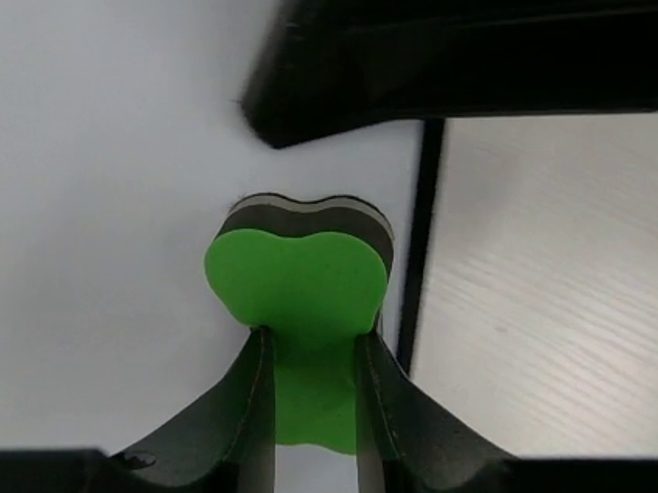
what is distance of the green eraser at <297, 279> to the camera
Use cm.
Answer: Roughly 13.0 centimetres from the viewpoint.
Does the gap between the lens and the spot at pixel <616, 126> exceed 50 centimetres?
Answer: No
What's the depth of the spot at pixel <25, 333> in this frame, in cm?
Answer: It's roughly 16.8 centimetres from the lens.
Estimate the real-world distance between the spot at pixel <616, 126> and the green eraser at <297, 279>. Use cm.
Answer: The distance is about 22.3 centimetres.
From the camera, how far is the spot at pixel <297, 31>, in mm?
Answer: Approximately 108 millimetres.
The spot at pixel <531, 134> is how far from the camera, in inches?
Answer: I'd say 11.5 inches.
